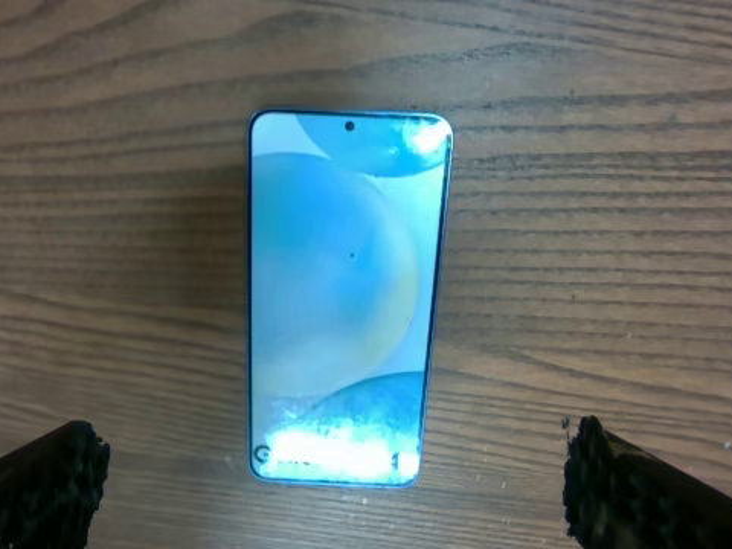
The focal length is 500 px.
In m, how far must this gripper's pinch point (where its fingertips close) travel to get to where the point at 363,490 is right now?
0.150

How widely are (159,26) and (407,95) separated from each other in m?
0.094

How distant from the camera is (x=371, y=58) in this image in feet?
0.595

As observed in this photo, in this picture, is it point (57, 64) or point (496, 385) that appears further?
point (496, 385)

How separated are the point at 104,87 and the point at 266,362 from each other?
0.122m

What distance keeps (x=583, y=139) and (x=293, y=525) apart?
0.211 metres

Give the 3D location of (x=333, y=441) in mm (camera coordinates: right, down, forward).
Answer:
(-14, 72, 212)

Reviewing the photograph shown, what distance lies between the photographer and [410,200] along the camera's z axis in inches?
7.30

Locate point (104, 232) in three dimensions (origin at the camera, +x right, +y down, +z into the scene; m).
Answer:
(-0.105, -0.017, 0.193)

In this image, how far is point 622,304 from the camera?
211mm

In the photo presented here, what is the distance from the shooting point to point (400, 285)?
194 millimetres

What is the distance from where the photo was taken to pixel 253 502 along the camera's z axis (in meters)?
0.229

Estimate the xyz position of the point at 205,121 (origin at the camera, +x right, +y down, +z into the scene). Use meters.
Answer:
(-0.061, -0.058, 0.184)

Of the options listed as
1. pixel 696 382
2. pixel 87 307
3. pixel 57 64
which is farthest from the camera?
pixel 696 382

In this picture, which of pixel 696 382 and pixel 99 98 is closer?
pixel 99 98

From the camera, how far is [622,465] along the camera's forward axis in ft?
0.267

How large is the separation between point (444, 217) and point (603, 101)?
7.3 centimetres

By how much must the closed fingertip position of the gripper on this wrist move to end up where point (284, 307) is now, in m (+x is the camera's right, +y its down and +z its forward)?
(-0.027, -0.021, 0.101)

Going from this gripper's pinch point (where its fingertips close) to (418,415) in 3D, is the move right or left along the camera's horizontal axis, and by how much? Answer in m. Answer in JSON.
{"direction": "right", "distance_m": 0.028}

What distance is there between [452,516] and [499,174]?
15.8cm

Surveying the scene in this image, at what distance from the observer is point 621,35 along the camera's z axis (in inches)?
7.23

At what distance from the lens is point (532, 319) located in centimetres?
21.1

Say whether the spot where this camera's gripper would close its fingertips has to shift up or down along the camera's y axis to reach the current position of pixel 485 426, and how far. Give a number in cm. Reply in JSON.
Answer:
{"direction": "down", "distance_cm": 3.4}

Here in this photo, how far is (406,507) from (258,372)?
0.098 m

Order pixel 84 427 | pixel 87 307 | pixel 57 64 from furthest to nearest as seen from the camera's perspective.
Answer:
pixel 87 307 → pixel 57 64 → pixel 84 427

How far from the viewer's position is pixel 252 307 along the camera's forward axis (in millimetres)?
196
